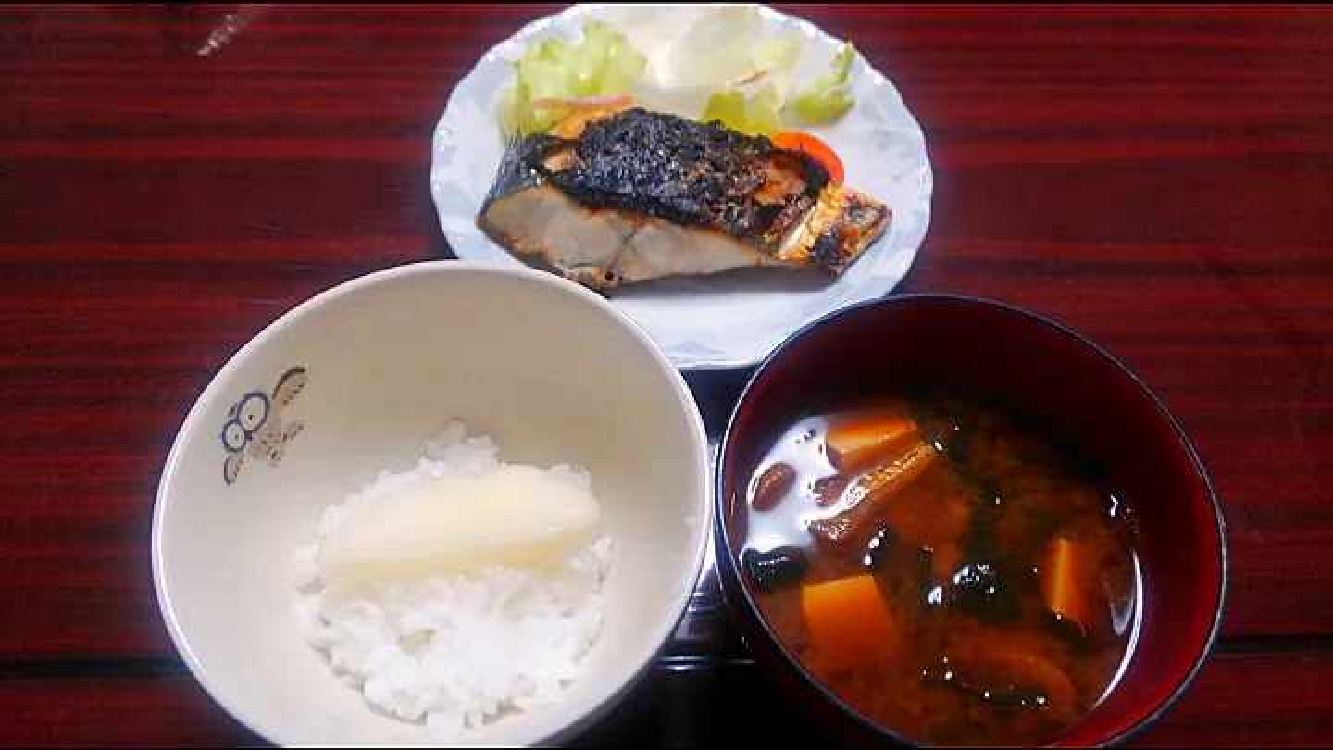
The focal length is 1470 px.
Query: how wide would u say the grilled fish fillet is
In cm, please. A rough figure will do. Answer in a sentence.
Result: A grasp on the grilled fish fillet requires a jaw opening of about 5 cm.
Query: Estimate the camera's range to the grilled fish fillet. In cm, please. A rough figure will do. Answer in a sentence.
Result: In this image, the depth of the grilled fish fillet is roughly 46 cm.
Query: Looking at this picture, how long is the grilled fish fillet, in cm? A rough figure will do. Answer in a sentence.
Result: The actual length of the grilled fish fillet is close to 13 cm.
